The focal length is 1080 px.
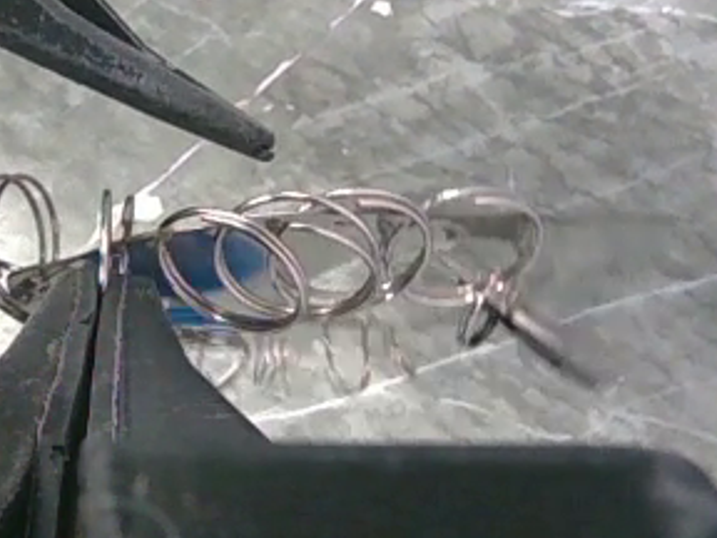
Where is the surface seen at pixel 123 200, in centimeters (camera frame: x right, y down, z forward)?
(-9.8, -2.8, 44.1)

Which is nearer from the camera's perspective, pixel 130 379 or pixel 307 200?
pixel 130 379

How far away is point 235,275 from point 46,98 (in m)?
0.12

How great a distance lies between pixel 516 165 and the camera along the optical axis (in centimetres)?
42.5

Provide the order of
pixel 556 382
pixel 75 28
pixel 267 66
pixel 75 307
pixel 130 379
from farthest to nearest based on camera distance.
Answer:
pixel 267 66 → pixel 556 382 → pixel 75 28 → pixel 75 307 → pixel 130 379

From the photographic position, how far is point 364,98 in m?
0.43

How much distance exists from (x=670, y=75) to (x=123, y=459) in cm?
41.3

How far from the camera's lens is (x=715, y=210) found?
41.5 cm

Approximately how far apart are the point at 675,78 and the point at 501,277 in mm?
98

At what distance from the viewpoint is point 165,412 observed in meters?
0.09

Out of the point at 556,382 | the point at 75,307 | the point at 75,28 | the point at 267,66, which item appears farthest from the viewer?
the point at 267,66

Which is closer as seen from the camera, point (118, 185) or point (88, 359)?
point (88, 359)

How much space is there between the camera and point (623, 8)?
427mm

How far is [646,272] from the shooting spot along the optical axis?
1.363ft

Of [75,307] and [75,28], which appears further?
[75,28]

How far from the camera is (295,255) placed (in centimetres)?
42.3

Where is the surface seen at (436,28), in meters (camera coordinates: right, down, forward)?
(0.030, -0.096, 0.435)

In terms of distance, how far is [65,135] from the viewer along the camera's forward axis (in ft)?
1.47

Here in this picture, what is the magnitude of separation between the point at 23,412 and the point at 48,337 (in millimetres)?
22

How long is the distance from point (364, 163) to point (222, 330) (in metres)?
0.09

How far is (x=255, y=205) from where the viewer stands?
425 mm

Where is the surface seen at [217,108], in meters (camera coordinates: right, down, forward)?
(-0.022, -0.025, 0.168)
